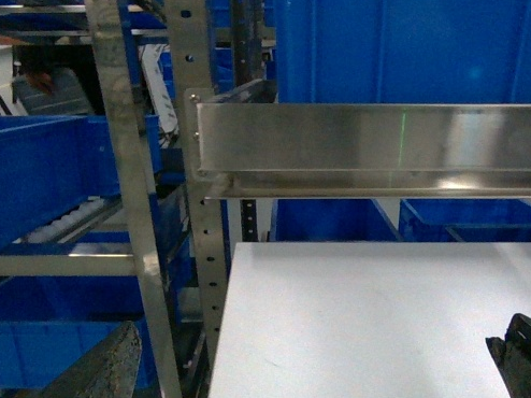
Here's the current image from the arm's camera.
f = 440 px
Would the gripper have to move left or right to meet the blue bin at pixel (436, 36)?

Right, I think.

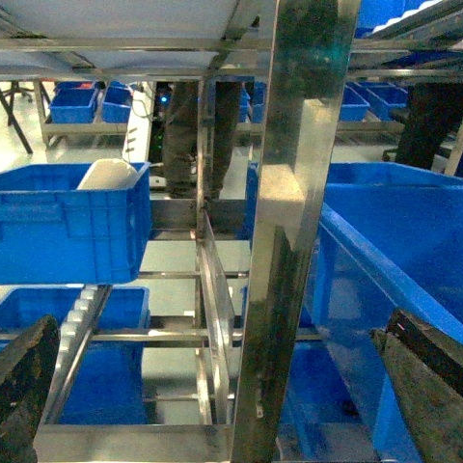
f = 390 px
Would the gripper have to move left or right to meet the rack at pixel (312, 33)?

Right, I think.

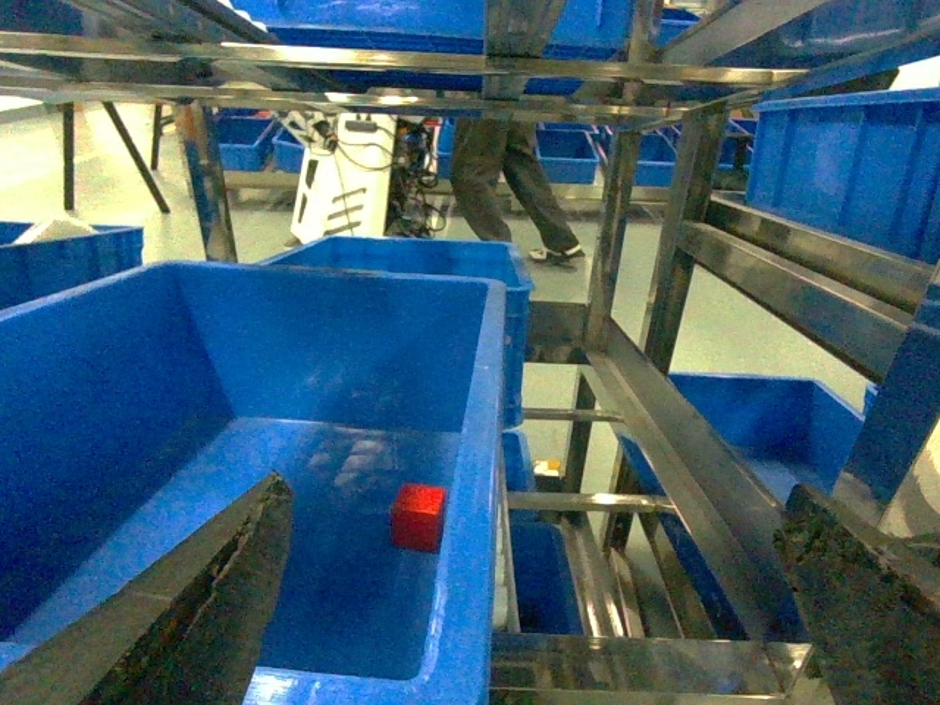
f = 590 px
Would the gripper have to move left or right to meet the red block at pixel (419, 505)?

Left, I think.

